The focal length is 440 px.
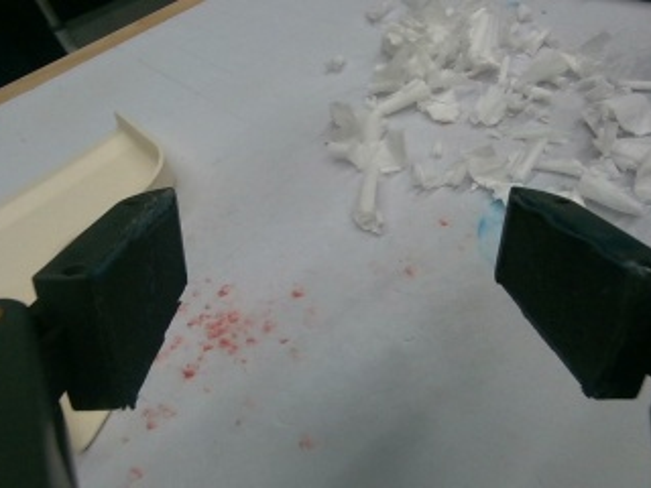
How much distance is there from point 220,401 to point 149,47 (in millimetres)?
334

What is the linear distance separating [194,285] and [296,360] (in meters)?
0.061

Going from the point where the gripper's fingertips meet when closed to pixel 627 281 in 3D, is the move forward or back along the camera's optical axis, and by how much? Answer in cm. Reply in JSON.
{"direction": "back", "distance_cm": 3.5}

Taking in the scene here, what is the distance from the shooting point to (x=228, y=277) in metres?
0.191

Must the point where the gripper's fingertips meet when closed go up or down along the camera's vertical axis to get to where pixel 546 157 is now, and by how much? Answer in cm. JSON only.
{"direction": "up", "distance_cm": 3.5}

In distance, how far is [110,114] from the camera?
30.9 centimetres

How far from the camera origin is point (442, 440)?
0.134m

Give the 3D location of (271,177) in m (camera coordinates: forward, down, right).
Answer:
(0.230, -0.034, -0.028)

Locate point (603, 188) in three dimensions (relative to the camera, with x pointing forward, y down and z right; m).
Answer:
(0.179, -0.023, 0.112)

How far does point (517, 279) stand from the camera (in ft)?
0.336

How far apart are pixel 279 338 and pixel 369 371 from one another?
0.120 feet

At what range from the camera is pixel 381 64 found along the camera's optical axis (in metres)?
0.285

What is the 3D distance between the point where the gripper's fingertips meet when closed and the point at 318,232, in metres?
0.091

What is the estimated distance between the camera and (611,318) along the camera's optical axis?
7.7 cm

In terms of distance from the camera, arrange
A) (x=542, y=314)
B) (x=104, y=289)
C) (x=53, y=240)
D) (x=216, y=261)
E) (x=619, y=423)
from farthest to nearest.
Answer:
1. (x=53, y=240)
2. (x=216, y=261)
3. (x=619, y=423)
4. (x=542, y=314)
5. (x=104, y=289)

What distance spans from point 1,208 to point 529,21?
346mm

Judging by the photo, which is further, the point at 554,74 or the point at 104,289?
the point at 554,74

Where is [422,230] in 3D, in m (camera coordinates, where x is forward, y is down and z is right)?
(0.189, -0.006, 0.041)

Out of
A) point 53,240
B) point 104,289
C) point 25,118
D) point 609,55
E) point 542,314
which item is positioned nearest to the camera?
point 104,289

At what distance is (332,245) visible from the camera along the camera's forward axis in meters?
0.193

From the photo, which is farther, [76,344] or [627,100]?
[627,100]

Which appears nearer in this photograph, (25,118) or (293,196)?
(293,196)

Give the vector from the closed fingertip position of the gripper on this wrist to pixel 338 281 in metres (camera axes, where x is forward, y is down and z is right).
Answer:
(0.072, 0.020, 0.002)

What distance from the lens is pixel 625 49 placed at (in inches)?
9.75

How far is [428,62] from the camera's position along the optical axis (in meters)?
0.260

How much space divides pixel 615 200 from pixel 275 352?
0.146 m

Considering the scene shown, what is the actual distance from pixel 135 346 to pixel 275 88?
0.795ft
